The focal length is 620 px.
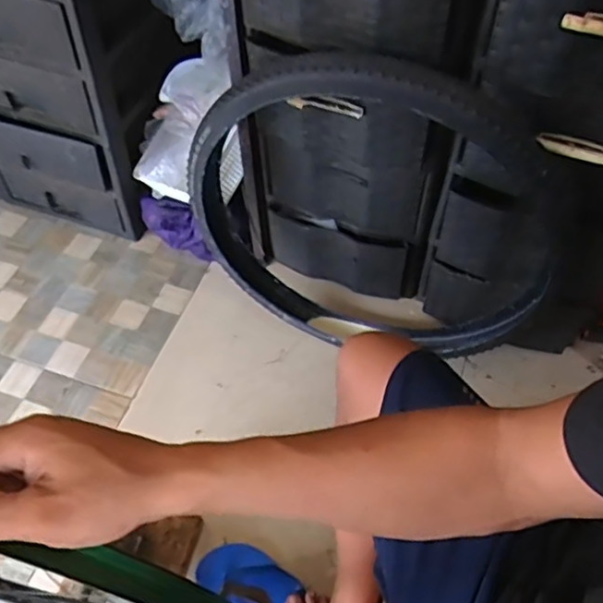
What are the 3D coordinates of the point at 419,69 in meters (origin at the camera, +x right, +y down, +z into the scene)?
(0.155, -0.304, 0.787)

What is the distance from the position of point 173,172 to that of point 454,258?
58.5 cm

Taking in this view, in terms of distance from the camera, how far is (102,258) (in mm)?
1447

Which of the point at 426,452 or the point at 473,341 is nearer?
the point at 426,452

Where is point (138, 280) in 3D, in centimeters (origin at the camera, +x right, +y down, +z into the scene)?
(-36.2, -4.9, 140.9)

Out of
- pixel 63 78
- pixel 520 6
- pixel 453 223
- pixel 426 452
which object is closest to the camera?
pixel 426 452

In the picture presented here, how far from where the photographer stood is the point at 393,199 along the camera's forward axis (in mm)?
1111

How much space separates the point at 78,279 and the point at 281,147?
0.60 m

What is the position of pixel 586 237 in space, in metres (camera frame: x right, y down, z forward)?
(0.446, -0.099, 0.940)

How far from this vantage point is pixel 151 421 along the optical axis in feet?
4.05

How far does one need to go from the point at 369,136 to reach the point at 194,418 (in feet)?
2.13

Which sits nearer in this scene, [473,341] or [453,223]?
[453,223]

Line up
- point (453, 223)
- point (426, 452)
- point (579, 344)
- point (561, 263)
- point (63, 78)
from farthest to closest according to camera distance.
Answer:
point (579, 344) > point (63, 78) > point (453, 223) > point (561, 263) > point (426, 452)

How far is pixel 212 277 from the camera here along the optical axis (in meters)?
1.40

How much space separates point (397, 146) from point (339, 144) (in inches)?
4.27

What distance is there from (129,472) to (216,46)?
0.98 metres

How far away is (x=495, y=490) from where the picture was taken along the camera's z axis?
417 mm

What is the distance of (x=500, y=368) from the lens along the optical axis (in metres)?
1.26

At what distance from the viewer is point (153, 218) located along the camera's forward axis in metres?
1.36

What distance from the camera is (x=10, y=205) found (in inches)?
60.74

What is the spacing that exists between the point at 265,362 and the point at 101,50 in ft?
2.19

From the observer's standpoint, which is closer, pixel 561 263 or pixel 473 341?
pixel 561 263

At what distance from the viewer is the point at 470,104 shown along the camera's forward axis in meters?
0.79
